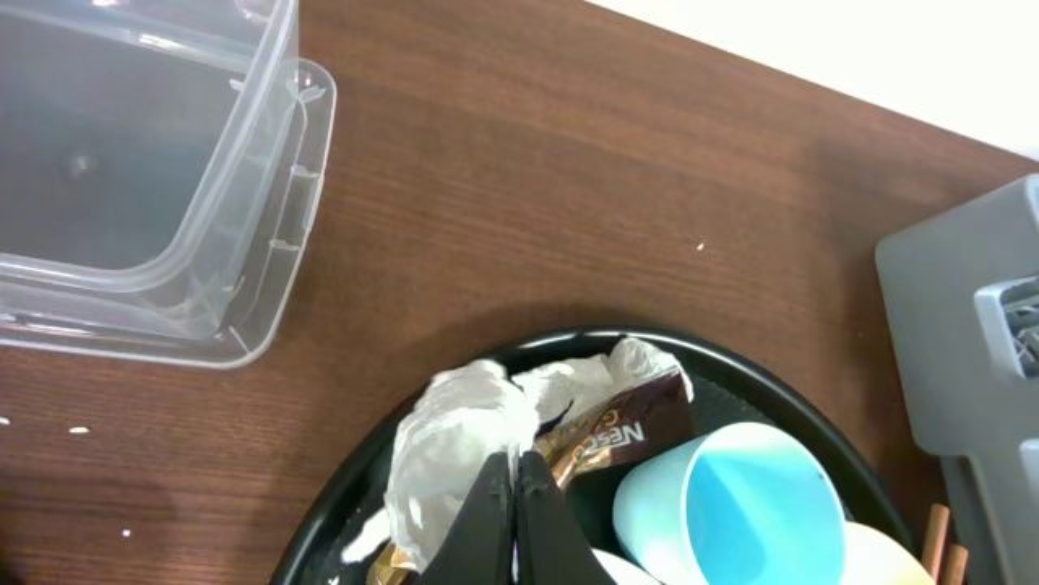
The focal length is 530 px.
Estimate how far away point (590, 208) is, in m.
0.353
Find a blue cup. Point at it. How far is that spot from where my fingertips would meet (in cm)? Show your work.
Where the fingertips would meet: at (515, 480), depth ≈ 9.5 cm
Blue cup: at (726, 506), depth ≈ 26.0 cm
Forward = object depth − fingertip depth = 26.0 − 9.5 = 16.5 cm
Right of the fingertips ≈ 10.3 cm
Down from the fingertips ≈ 7.1 cm
Distance = √(forward² + right² + down²) = √(16.5² + 10.3² + 7.1²) = 20.7 cm
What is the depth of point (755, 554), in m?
0.240
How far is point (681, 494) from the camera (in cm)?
20.0
